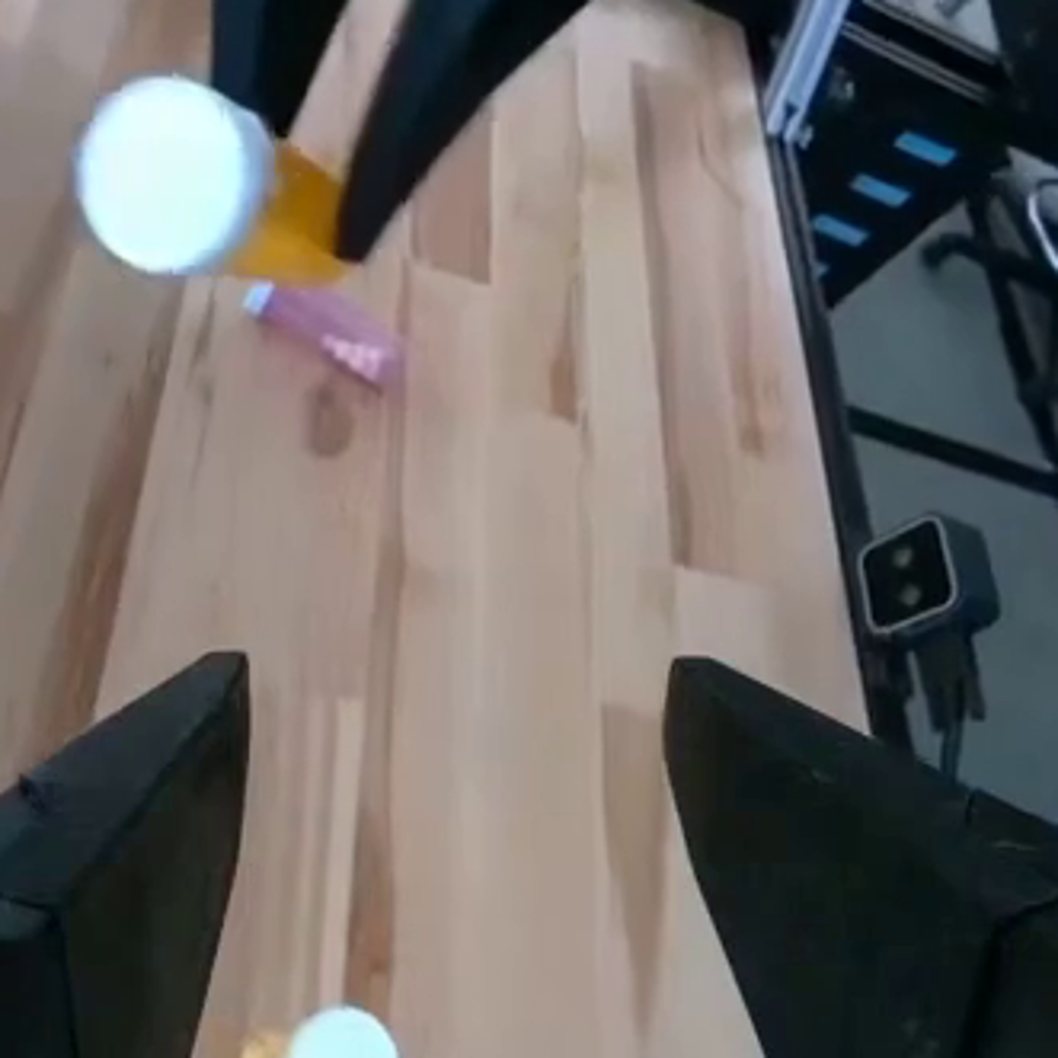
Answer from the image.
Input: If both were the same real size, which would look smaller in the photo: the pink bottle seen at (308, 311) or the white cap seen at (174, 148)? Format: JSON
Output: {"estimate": "the pink bottle"}
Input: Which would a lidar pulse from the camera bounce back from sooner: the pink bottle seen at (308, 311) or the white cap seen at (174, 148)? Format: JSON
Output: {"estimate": "the white cap"}
